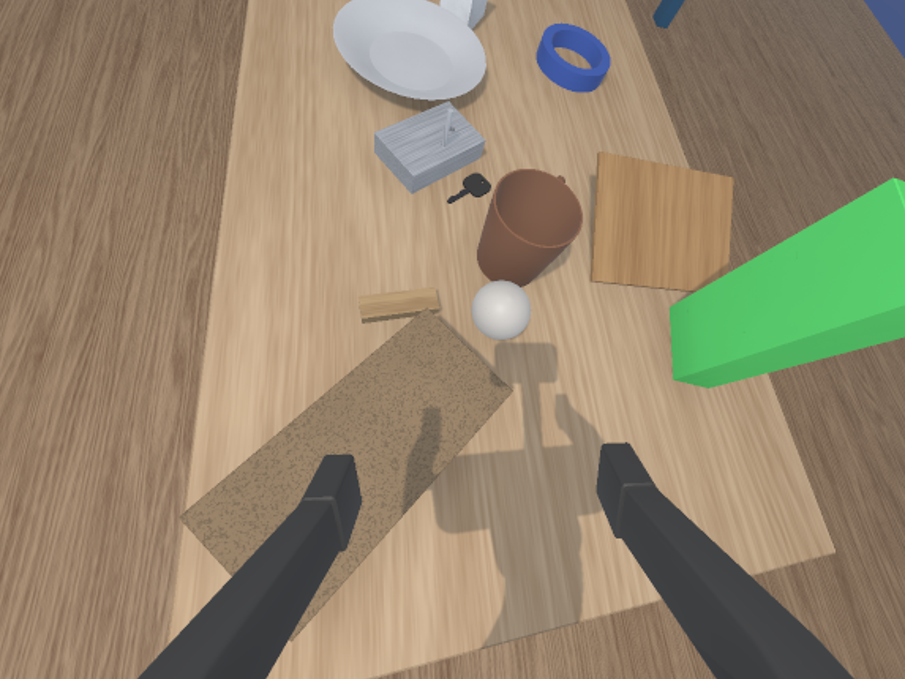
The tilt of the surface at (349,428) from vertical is 90 deg.
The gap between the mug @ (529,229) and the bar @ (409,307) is 6 cm.
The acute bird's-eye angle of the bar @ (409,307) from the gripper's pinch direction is 12 deg.
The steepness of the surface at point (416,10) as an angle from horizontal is 31 deg.
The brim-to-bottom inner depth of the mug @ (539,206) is 8 cm.
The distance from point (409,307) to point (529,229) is 15 cm.
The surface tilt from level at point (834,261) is 90 deg.
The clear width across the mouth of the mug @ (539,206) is 8 cm.
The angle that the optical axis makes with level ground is 68 deg.
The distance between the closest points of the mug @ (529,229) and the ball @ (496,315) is 1 cm.
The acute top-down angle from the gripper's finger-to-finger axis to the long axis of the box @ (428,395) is 45 deg.
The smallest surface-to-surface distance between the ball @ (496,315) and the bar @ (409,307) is 3 cm.
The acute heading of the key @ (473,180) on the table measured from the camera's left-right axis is 41 deg.
